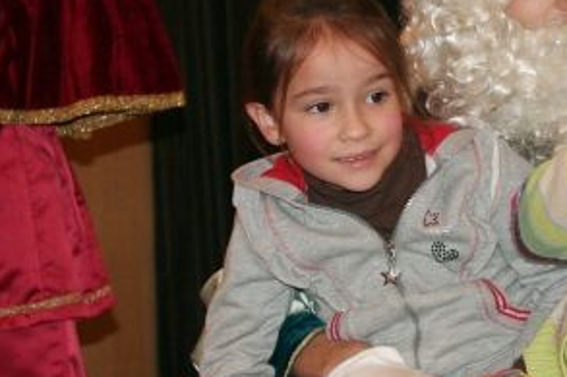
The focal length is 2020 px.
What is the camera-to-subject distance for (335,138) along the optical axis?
7.73 ft

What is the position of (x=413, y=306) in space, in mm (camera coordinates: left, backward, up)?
(-154, -2390, -140)

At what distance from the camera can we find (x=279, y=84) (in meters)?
2.38

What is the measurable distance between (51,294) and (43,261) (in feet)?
0.18

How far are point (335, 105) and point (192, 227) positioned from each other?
3.40 m

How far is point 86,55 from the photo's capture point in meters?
3.44

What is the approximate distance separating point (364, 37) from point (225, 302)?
0.36 meters

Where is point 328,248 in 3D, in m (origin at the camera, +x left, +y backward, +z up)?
(-0.05, -2.41, -0.07)

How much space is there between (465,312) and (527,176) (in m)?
0.19

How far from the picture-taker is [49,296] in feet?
11.1

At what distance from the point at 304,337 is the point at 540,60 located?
0.50 metres

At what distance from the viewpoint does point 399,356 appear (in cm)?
232

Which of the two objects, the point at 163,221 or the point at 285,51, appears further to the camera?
the point at 163,221

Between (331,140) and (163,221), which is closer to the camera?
(331,140)

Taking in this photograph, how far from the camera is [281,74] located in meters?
2.37

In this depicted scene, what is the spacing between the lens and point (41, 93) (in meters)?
3.40

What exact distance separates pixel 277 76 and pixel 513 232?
337 millimetres

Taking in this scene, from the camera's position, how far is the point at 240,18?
5.68 meters

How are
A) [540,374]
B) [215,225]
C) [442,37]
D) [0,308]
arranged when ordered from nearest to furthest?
1. [540,374]
2. [442,37]
3. [0,308]
4. [215,225]

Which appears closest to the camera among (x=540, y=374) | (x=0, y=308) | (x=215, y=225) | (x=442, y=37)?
(x=540, y=374)

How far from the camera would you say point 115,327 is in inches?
224

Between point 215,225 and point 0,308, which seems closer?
point 0,308

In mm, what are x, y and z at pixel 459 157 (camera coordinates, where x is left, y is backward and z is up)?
(-213, -2435, 38)
